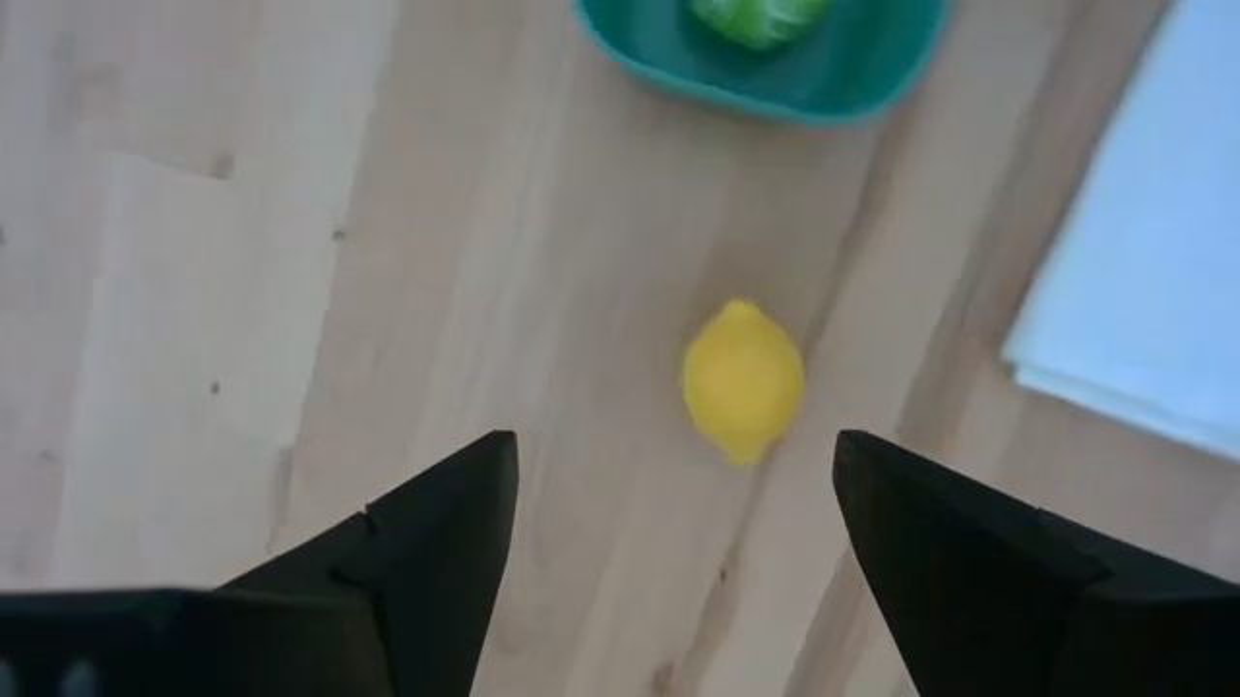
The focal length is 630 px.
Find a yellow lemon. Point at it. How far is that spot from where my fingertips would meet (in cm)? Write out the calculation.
Where the fingertips would meet: pixel (683, 465), depth ≈ 11.0 cm
Yellow lemon: pixel (743, 380), depth ≈ 21.2 cm
Forward = object depth - fingertip depth = 21.2 - 11.0 = 10.2 cm
Right of the fingertips ≈ 3.0 cm
Down from the fingertips ≈ -1.1 cm
Distance = sqrt(forward^2 + right^2 + down^2) = sqrt(10.2^2 + 3.0^2 + (-1.1)^2) = 10.7 cm
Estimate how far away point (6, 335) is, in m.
0.253
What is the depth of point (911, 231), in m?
0.238
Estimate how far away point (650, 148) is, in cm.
23.5
